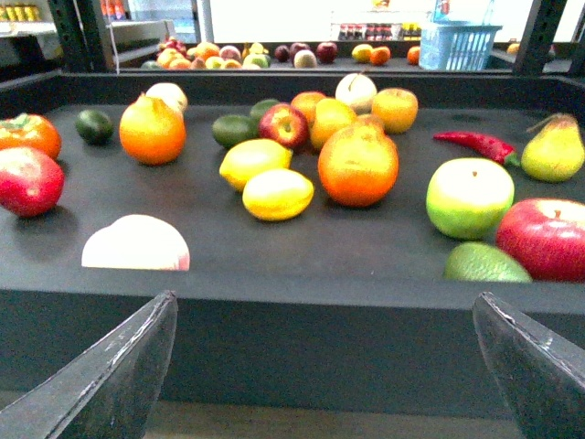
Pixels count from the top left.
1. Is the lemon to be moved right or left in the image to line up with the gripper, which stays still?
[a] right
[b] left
a
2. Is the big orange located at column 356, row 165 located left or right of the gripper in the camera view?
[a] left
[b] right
b
